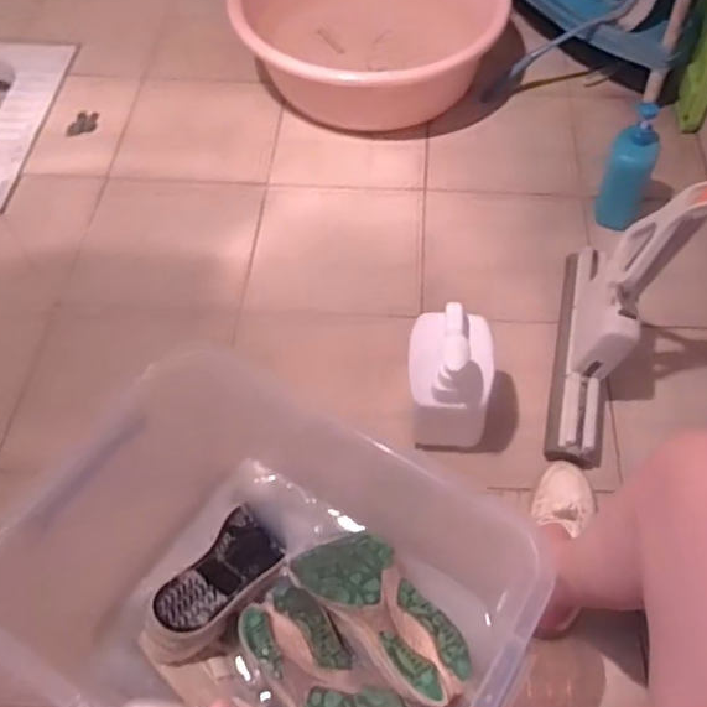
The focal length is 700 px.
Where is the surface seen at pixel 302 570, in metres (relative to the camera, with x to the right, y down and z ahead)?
(-0.055, 0.261, 0.854)

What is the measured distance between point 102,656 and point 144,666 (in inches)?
2.25

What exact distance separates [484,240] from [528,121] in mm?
328

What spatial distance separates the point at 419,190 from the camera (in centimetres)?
134.2

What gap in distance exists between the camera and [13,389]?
1.104 m

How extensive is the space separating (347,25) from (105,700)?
131.9cm

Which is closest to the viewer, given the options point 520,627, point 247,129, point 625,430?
point 520,627

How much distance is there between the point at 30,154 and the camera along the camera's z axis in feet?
4.717

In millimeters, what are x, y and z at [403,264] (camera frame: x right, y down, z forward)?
(96, -160, 1256)

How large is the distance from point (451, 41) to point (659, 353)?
0.805m

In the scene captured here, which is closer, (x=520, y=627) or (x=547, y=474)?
(x=520, y=627)

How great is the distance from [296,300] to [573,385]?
489mm

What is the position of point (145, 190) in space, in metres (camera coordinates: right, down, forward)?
(-0.379, -0.307, 1.378)

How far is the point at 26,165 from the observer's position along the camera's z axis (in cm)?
140.5

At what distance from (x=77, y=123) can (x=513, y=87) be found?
2.936 ft

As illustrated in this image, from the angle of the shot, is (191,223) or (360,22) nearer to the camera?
(191,223)

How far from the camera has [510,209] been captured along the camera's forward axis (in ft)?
4.278

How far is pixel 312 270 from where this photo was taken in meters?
1.254

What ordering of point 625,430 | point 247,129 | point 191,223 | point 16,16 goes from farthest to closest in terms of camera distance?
point 16,16
point 247,129
point 191,223
point 625,430

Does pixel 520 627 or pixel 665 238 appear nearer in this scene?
pixel 520 627

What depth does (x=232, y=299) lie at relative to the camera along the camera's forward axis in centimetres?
121.8

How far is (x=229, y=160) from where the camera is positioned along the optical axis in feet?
4.684

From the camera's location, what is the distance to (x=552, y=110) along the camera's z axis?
1.422 meters
